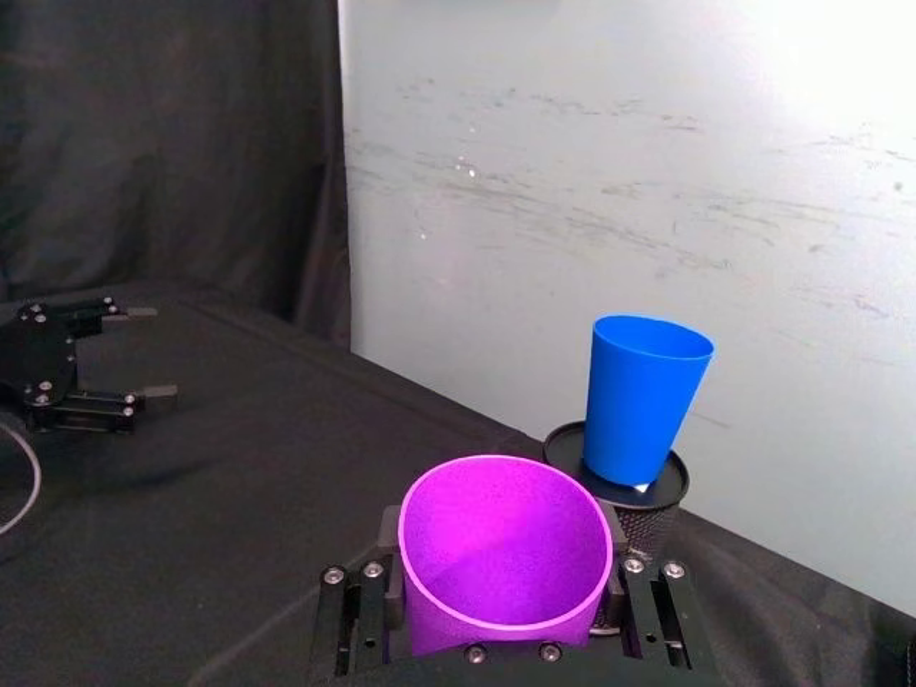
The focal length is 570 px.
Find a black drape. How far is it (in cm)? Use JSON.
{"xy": [173, 139], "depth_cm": 74.8}
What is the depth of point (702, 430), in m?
0.697
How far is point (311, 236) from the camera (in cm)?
97.5
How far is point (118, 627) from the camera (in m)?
0.304
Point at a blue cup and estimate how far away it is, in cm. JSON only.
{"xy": [650, 364], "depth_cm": 27.4}
